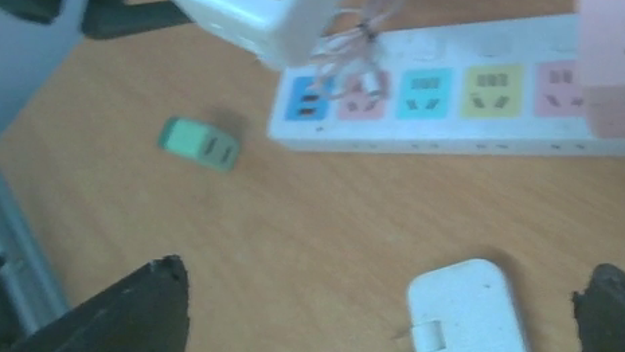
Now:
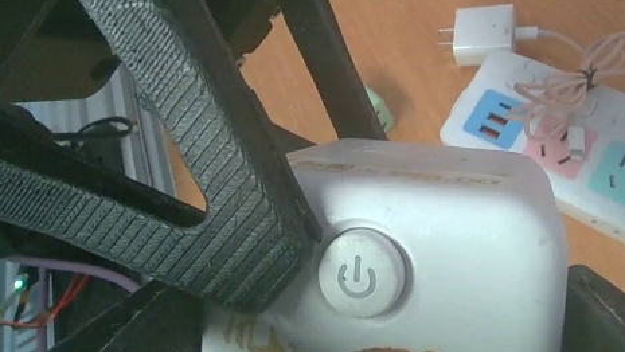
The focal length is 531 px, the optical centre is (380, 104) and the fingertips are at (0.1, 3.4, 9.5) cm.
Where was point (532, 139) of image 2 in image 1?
[339, 99]
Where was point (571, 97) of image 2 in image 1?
[355, 50]
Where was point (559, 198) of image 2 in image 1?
[376, 138]
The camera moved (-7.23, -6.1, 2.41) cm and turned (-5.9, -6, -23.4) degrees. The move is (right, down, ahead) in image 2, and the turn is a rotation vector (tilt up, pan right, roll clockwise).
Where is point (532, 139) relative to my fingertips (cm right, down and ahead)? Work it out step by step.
Same point in image 1: (339, 99)
Lens distortion: small
Corrected for the turn = (339, 99) rotated by (5.9, 6, 23.4) degrees = (410, 41)
Parallax in x = 410 - 532 = -122 px
Pixels from centre = 410 - 380 = 30 px
Depth = (focal length · move right - pixels from centre · move ahead) / parallax = (531 · (-7.23) - 30 · 2.41) / (-122) = (-3839.13 - 72.3) / (-122) = -3911.43 / (-122) = 32.1 cm
Right of the camera = (x - centre x) · depth / focal length = (532 - 380) · 32.1 / 531 = 9.2 cm
Down from the camera = (y - centre y) · depth / focal length = (139 - 104) · 32.1 / 531 = 2.1 cm
From the fingertips = (right, down, depth) - fingertips = (9.2, 2.1, 32.1) - (0.1, 3.4, 9.5) = (9.1, -1.3, 22.6) cm
Would closing now pinch that exact spot? no
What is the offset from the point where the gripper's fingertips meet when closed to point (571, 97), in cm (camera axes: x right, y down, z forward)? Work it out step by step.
Same point in image 1: (355, 50)
Lens distortion: small
Corrected for the turn = (355, 50) rotated by (5.9, 6, 23.4) degrees = (444, 1)
Parallax in x = 444 - 571 = -127 px
Pixels from centre = 444 - 380 = 64 px
Depth = (focal length · move right - pixels from centre · move ahead) / parallax = (531 · (-7.23) - 64 · 2.41) / (-127) = (-3839.13 - 154.24) / (-127) = -3993.37 / (-127) = 31.4 cm
Right of the camera = (x - centre x) · depth / focal length = (571 - 380) · 31.4 / 531 = 11.3 cm
Down from the camera = (y - centre y) · depth / focal length = (97 - 104) · 31.4 / 531 = -0.4 cm
From the fingertips = (right, down, depth) - fingertips = (11.3, -0.4, 31.4) - (0.1, 3.4, 9.5) = (11.2, -3.8, 21.9) cm
Would closing now pinch that exact spot? no
